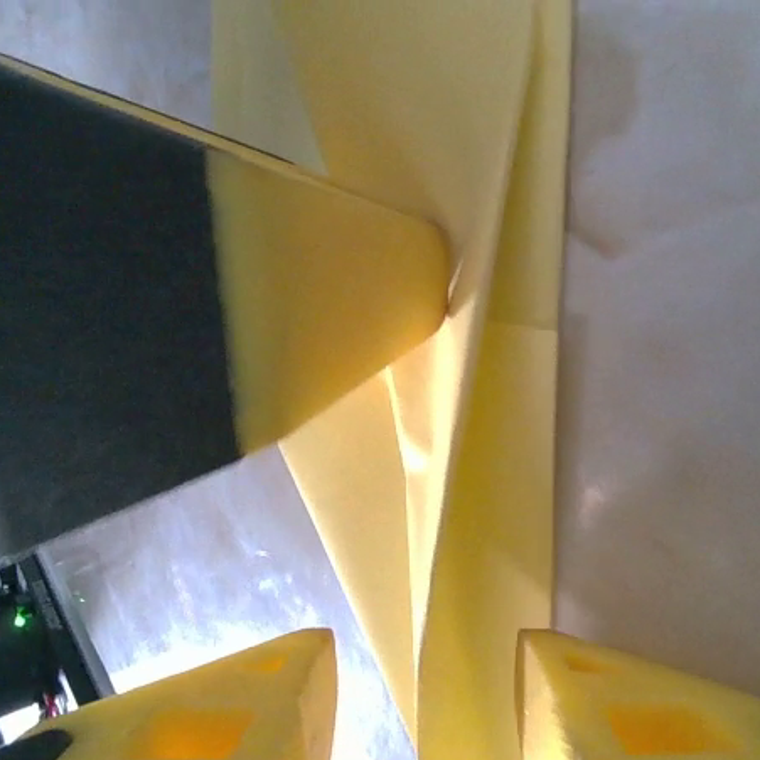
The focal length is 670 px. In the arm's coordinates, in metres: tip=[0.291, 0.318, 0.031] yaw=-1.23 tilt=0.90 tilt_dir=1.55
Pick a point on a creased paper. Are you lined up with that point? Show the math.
Creased paper: pixel (482, 438)
Spot straight below the gripper: (520, 618)
Offset right in the picture ≈ -0.007 m
Offset up in the picture ≈ 0.028 m
Picture right, in the arm's axes = (cos(yaw), sin(yaw)) = (cos(-1.23), sin(-1.23)) = (0.334, -0.942)
Picture up, in the arm's axes = (-sin(yaw), cos(yaw)) = (0.942, 0.334)
Move = offset right × picture right + offset up × picture up = -0.007 × (0.334, -0.942) + 0.028 × (0.942, 0.334) = (0.024, 0.016) m
Target = tip + move = (0.291, 0.318) + (0.024, 0.016) = (0.315, 0.334) m
Distance to move = √(0.024² + 0.016²) = 0.029 m
Lined up (within 0.02 m)? 0.029 ≥ 0.02, so no
